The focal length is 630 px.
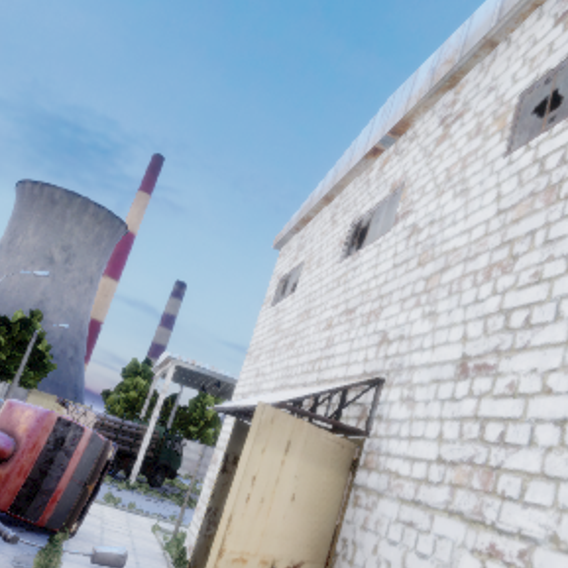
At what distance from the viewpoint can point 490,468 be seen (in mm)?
6294

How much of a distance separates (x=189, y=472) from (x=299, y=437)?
5750cm

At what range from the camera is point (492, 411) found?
664 cm

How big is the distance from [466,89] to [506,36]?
1.09 meters

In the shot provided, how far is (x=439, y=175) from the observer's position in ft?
35.1

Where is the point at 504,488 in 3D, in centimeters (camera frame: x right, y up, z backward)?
(215, -200, -597)

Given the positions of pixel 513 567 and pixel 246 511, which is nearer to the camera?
pixel 513 567

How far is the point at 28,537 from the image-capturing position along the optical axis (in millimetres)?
16454

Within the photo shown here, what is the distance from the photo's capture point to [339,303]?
13490 mm

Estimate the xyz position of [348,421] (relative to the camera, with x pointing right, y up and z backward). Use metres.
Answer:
(1.11, -2.33, -10.43)

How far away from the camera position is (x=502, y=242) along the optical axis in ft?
25.6

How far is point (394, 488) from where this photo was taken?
8.07m

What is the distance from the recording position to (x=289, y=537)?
8.32 metres

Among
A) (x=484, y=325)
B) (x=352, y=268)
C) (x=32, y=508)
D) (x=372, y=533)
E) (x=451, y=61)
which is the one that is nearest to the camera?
(x=484, y=325)

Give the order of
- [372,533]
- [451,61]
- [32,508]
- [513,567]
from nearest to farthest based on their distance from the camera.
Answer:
1. [513,567]
2. [372,533]
3. [451,61]
4. [32,508]

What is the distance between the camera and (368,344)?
1089 centimetres

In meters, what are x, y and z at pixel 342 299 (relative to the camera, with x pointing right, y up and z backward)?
(1.28, -0.36, -13.32)

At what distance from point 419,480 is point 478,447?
119 centimetres

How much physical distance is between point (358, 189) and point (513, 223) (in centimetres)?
796

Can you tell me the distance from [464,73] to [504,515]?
810cm

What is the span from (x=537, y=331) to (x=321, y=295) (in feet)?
29.1

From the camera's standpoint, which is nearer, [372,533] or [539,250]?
[539,250]

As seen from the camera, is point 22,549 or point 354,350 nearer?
point 354,350
